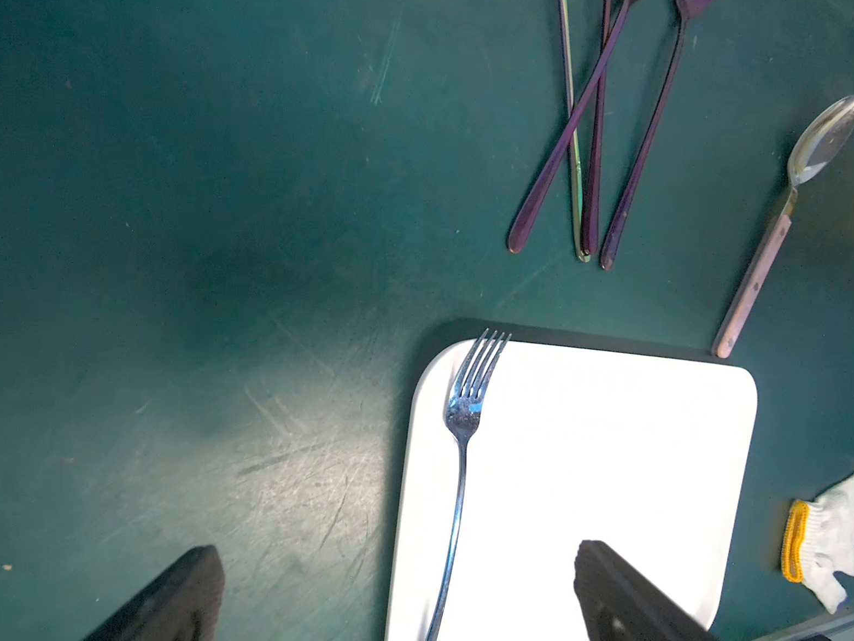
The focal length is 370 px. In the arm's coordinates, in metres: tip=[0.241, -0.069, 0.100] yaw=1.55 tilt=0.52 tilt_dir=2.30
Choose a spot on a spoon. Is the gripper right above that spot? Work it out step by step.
Spoon: pixel (783, 220)
Going straight down, the gripper lands at: (330, 412)
Gap right in the image ≈ 0.357 m
Gap up in the image ≈ 0.100 m
Image right, in the arm's axes = (cos(yaw), sin(yaw)) = (cos(1.55), sin(1.55)) = (0.021, 1.000)
Image up, in the arm's axes = (-sin(yaw), cos(yaw)) = (-1.000, 0.021)
Move = gap right × image right + gap up × image up = 0.357 × (0.021, 1.000) + 0.100 × (-1.000, 0.021) = (-0.093, 0.359) m
Target = tip + move = (0.241, -0.069) + (-0.093, 0.359) = (0.148, 0.290) m
Length of the move = √((-0.093)² + 0.359²) = 0.371 m
Lined up (within 0.02 m)? 0.371 ≥ 0.02, so no
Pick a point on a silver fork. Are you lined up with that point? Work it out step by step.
Silver fork: pixel (461, 467)
Going straight down, the gripper lands at: (330, 412)
Gap right in the image ≈ 0.071 m
Gap up in the image ≈ -0.039 m
Image right, in the arm's axes = (cos(yaw), sin(yaw)) = (cos(1.55), sin(1.55)) = (0.021, 1.000)
Image up, in the arm's axes = (-sin(yaw), cos(yaw)) = (-1.000, 0.021)
Move = gap right × image right + gap up × image up = 0.071 × (0.021, 1.000) + (-0.039) × (-1.000, 0.021) = (0.040, 0.070) m
Target = tip + move = (0.241, -0.069) + (0.040, 0.070) = (0.281, 0.001) m
Length of the move = √(0.040² + 0.070²) = 0.081 m
Lined up (within 0.02 m)? 0.081 ≥ 0.02, so no
